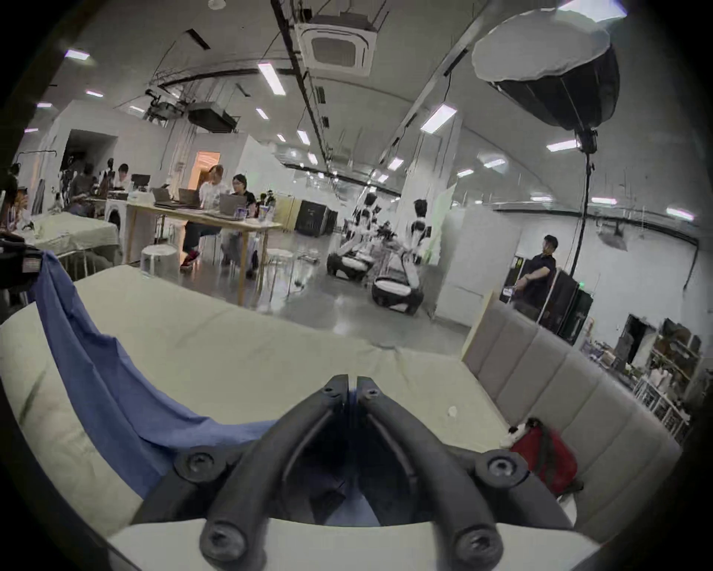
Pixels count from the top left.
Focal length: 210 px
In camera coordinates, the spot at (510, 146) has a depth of 424 centimeters.
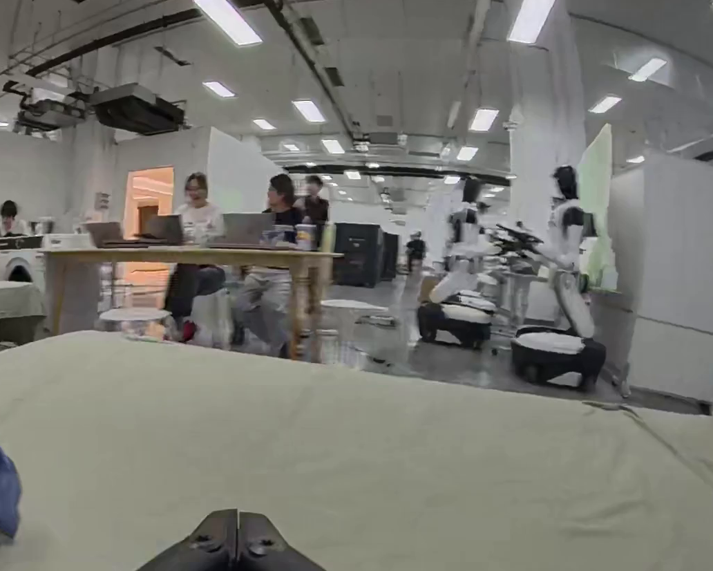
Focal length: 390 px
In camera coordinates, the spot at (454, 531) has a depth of 37 centimeters.
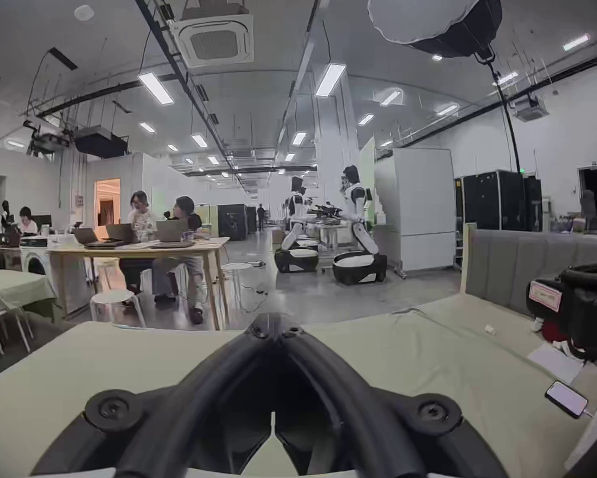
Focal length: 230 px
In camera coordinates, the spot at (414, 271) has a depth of 312 centimeters.
